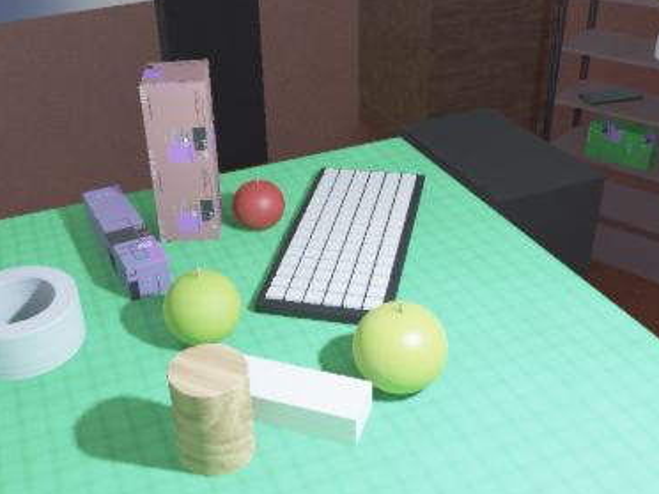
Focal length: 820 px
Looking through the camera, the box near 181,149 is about 850 millimetres away.
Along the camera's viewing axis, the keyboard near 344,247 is 863 millimetres out.
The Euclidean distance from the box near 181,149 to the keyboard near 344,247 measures 200 millimetres.
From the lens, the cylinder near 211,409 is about 579 millimetres away.
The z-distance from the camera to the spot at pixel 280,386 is 660 millimetres.
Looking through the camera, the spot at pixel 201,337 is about 720 millimetres away.
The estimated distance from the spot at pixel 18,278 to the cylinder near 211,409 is 298 millimetres.
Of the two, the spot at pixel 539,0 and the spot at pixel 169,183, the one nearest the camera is the spot at pixel 169,183.
